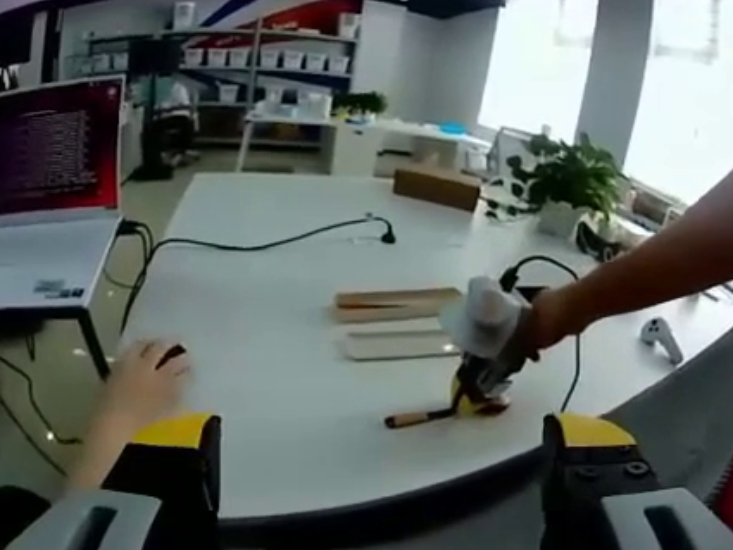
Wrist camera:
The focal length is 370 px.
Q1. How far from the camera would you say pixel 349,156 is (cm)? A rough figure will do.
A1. Estimated at 334 cm.

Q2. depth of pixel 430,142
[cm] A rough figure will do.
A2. Roughly 363 cm.

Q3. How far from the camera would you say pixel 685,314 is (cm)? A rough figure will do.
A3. Pixel 685,314 sits about 72 cm away.

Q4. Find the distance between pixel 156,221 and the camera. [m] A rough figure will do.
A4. Close to 2.72 m.

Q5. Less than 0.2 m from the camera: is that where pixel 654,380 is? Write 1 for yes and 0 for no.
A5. 0

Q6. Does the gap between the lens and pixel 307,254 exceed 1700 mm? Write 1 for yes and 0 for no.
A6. 0

